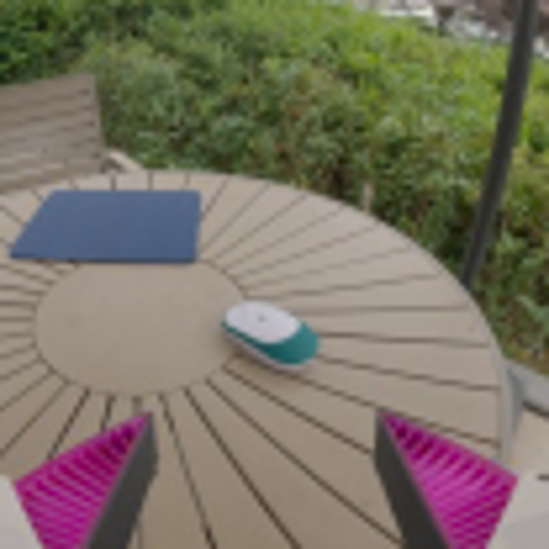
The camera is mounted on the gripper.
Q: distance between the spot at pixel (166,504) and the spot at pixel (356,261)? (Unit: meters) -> 0.399 m
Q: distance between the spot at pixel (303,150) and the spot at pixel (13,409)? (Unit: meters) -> 1.836 m
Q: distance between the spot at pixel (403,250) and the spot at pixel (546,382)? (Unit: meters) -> 1.122 m
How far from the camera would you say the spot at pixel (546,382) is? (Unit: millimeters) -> 1359 mm
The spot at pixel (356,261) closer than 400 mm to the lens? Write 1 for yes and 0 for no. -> 0
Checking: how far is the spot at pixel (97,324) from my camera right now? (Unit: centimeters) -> 45.6 cm
